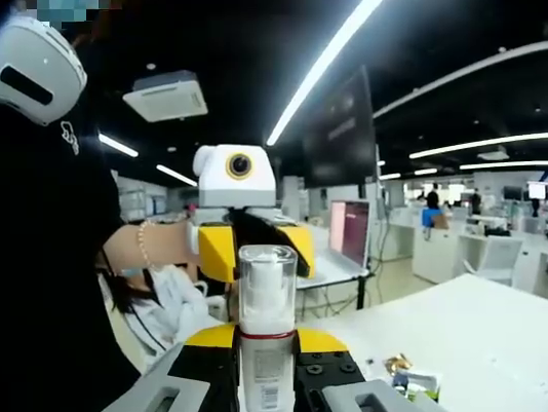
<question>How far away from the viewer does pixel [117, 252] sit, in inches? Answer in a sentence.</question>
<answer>Pixel [117, 252] appears at a camera distance of 10.9 in.</answer>
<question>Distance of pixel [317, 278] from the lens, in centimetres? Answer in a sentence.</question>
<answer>From the viewpoint of this photo, pixel [317, 278] is 68.2 cm away.</answer>
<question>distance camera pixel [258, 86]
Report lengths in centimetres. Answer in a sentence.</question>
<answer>The distance from the camera to pixel [258, 86] is 274.0 cm.</answer>
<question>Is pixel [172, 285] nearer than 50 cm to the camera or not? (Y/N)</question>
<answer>N</answer>
